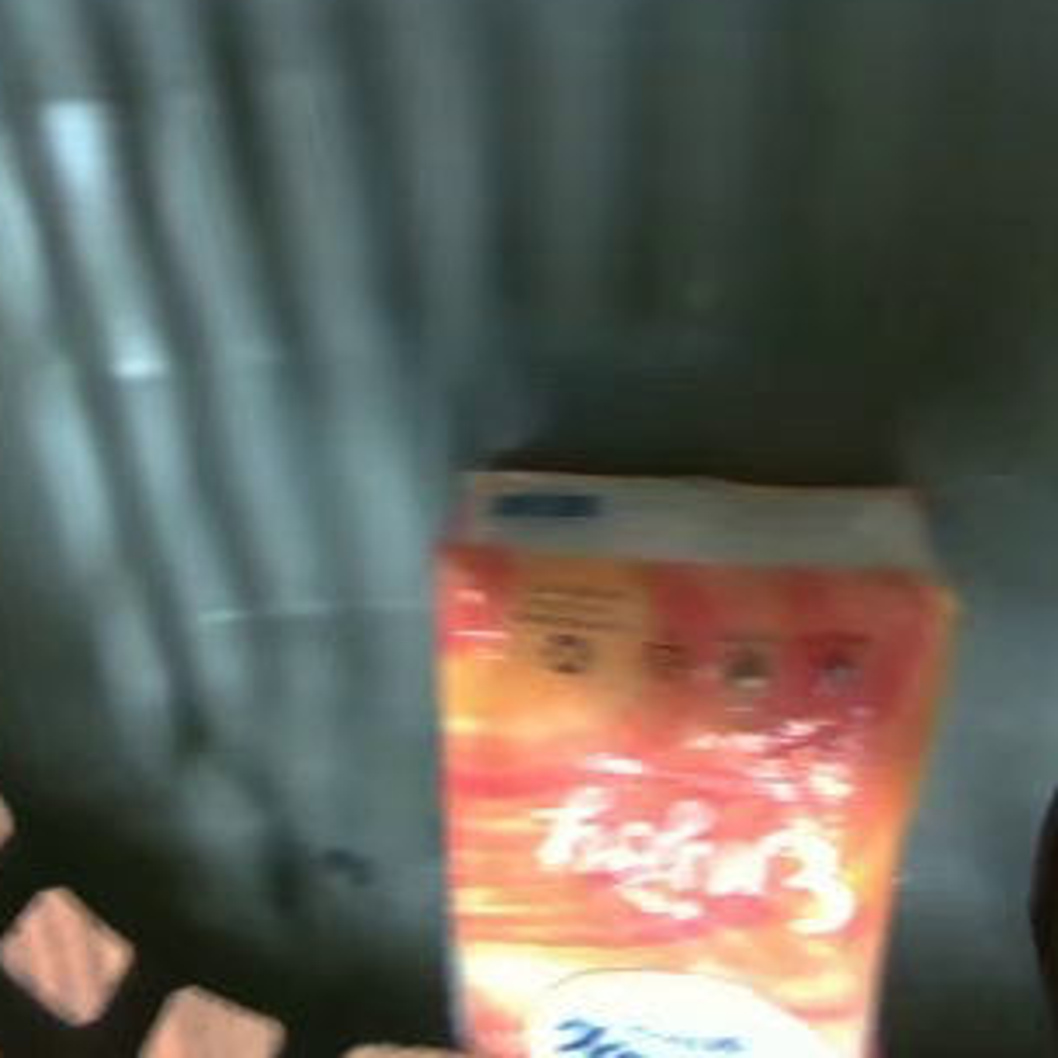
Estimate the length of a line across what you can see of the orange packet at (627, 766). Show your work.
Physical size ~ 4.7 cm
Opposite edges: (445, 766), (917, 766)
Apparent size = 917 - 445 = 472 px
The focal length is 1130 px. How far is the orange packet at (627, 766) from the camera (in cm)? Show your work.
Distance from the camera = focal length * physical size / apparent size = 1130 * 4.7 / 472 = 11.3 cm
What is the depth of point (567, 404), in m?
0.136
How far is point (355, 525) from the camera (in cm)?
14.9
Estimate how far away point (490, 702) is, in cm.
11.6
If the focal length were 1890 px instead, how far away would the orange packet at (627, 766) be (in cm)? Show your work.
Distance from the camera = focal length * physical size / apparent size = 1890 * 4.7 / 472 = 18.8 cm
